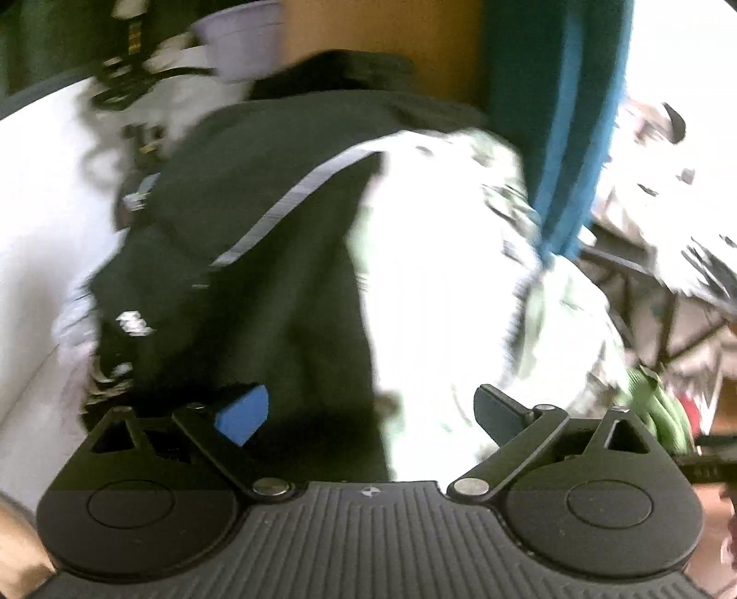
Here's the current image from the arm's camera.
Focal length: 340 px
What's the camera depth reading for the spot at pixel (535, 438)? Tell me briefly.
0.074 metres from the camera.
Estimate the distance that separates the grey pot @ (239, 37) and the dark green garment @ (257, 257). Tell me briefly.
Estimated: 0.650 metres.
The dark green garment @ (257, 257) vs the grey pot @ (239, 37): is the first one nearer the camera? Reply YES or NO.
YES
